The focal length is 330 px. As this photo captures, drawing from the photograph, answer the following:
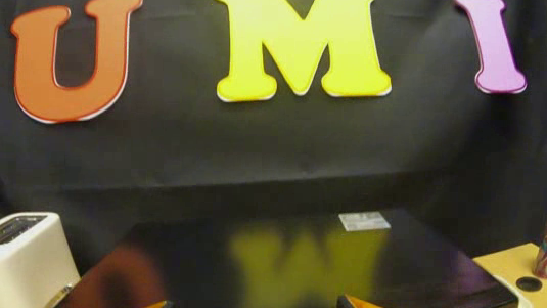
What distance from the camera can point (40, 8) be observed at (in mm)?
487

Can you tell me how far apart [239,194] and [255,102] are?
18.0 cm

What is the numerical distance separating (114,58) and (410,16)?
581 mm

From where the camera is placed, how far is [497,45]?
0.57m

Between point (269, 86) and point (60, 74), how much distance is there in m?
0.40

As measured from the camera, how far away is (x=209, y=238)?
28.4 centimetres

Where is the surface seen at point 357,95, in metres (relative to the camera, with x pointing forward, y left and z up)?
(0.565, -0.150, 0.119)

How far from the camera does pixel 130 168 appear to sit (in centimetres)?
52.7

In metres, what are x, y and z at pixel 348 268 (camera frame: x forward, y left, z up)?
(0.214, -0.054, -0.091)

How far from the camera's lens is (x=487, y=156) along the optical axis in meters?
0.59

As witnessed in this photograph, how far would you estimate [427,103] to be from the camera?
1.882 ft

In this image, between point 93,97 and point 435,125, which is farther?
point 435,125

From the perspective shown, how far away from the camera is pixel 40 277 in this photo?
13.21 inches

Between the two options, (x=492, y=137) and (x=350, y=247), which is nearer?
(x=350, y=247)

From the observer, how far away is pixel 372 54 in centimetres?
56.8

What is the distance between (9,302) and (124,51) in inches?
19.41

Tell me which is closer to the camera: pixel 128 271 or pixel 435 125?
pixel 128 271

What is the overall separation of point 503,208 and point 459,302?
0.63m

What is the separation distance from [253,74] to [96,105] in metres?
0.29

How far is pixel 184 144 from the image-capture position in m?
0.54

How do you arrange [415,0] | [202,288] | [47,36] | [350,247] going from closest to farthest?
[202,288]
[350,247]
[47,36]
[415,0]

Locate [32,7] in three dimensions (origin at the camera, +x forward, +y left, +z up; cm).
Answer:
(48.2, 50.0, 36.0)

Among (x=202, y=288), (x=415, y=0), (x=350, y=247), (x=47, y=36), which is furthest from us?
(x=415, y=0)
